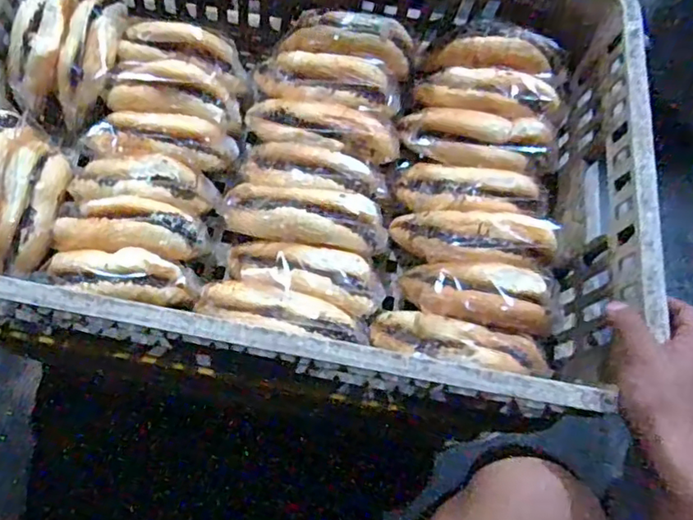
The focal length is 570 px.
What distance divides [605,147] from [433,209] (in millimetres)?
166

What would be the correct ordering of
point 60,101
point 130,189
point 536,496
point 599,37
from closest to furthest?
1. point 536,496
2. point 130,189
3. point 60,101
4. point 599,37

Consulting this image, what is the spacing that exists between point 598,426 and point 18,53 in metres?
0.60

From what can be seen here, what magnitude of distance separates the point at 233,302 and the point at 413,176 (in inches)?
8.72

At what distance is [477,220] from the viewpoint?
0.53 m

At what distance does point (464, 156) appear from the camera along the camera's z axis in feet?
1.89

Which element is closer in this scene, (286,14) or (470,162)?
(470,162)

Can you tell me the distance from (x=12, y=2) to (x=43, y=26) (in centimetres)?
4.9

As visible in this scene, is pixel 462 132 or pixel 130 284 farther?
pixel 462 132

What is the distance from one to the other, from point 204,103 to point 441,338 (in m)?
0.32

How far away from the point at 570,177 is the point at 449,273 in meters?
0.20

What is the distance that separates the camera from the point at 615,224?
0.52 meters

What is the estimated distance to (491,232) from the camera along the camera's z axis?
1.718ft

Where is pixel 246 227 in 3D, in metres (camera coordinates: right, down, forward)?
(-0.093, -0.030, 0.517)

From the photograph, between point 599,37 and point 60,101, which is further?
point 599,37

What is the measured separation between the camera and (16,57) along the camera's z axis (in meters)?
0.53

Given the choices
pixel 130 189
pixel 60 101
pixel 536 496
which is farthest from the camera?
pixel 60 101

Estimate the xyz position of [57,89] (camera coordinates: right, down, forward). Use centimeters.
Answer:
(-30.0, -17.7, 55.3)

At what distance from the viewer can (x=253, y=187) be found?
1.734ft

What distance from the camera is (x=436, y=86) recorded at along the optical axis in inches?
23.19

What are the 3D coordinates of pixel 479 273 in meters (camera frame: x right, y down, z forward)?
(0.111, 0.011, 0.507)

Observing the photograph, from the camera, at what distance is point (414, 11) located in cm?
64.0

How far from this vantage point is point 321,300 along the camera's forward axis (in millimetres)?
482
